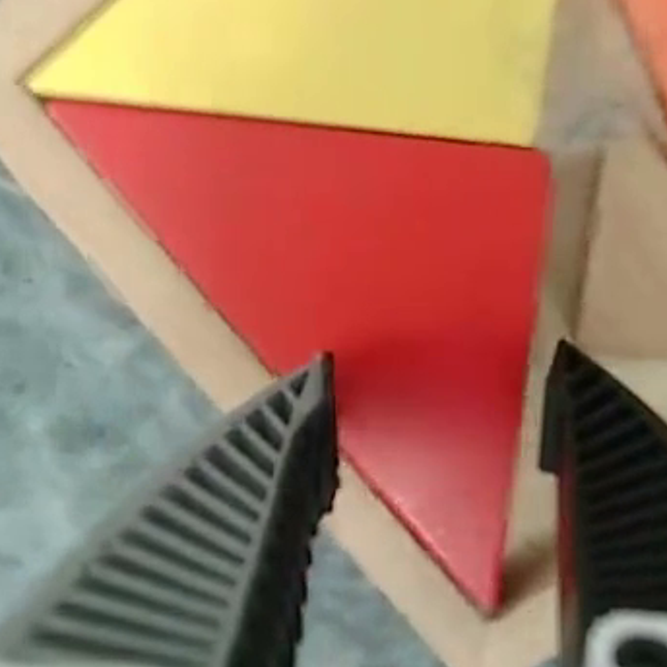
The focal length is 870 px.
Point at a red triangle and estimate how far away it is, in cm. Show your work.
Location: (373, 274)
Endpoints: (264, 361), (508, 148)
Span in the image = √((508 - 264)² + (361 - 148)²) = 324 px
True span ≈ 4.4 cm
Depth = focal length · true span / span in the image = 870 · 4.4 / 324 = 11.8 cm
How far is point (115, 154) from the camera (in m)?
0.115
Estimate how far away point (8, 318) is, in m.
0.128
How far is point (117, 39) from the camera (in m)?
0.111
